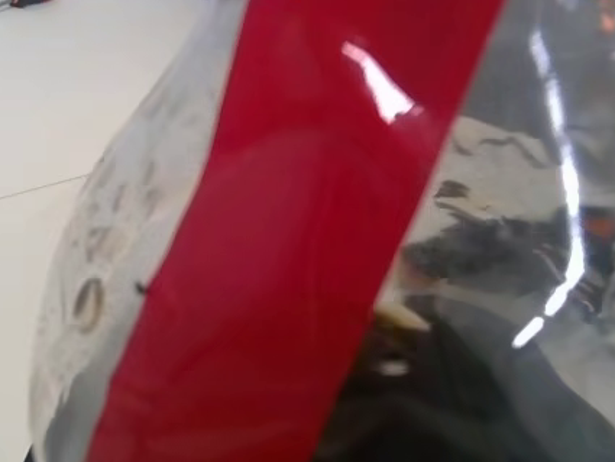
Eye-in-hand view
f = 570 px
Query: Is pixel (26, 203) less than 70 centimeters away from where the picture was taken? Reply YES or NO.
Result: YES
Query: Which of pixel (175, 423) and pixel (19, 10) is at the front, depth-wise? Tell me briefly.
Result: Going with pixel (175, 423).
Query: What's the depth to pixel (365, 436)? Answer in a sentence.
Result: The camera is 7.8 centimeters from pixel (365, 436).
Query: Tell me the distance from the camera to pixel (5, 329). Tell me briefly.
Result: Somewhere near 24.1 centimeters.
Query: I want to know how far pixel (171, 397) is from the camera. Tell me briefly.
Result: Looks like 9.2 centimeters.
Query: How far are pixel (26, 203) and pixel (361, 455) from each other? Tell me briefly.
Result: 31.1 centimeters
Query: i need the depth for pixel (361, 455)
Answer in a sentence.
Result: The camera is 7.6 centimeters from pixel (361, 455).
